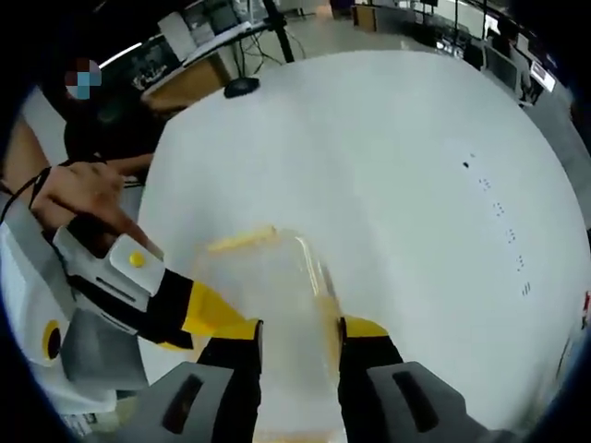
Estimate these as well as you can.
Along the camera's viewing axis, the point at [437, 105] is 0.262 metres out.
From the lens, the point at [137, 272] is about 0.064 metres away.
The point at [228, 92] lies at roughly 0.384 metres from the camera.
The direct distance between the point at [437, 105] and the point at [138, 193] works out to 0.676 metres.
